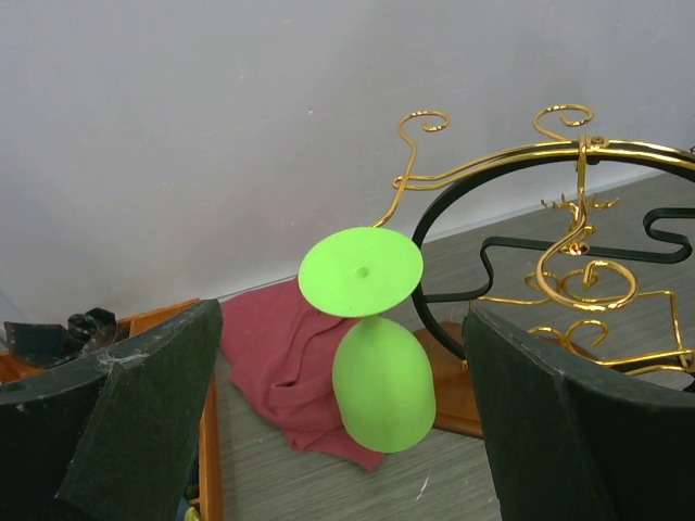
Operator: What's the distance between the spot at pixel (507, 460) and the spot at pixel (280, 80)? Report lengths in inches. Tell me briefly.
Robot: Somewhere around 18.3 inches.
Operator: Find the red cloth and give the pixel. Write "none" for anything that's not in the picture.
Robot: (272, 347)
